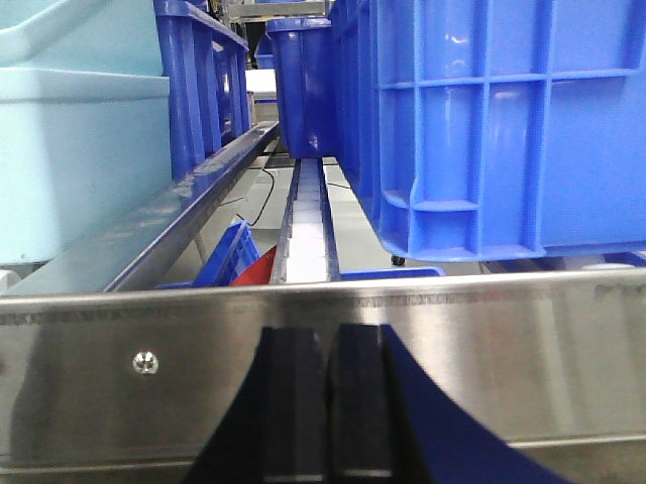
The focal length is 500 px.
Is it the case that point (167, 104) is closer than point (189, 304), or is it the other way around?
point (189, 304)

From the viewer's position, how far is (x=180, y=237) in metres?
0.332

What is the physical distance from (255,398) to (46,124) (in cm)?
23.1

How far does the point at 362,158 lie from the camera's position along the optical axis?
34.9 centimetres

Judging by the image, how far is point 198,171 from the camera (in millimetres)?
469

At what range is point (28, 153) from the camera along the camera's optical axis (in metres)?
0.251

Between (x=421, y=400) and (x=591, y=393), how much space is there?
0.146 meters

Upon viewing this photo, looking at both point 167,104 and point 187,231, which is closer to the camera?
point 187,231

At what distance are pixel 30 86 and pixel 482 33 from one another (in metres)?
0.211

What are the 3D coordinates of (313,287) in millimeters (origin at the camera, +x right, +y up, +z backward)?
(-3, -23, -185)

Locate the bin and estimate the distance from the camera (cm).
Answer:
(76, 132), 28.8 cm

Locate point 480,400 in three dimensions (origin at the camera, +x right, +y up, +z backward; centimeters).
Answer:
(6.0, -6.7, -19.1)

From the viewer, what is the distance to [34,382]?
0.178 m

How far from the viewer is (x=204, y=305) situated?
184 millimetres

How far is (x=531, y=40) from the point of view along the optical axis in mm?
214

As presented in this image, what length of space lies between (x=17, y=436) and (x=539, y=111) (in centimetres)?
24.6

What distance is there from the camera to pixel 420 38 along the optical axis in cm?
21.5

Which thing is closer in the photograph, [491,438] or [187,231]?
[491,438]
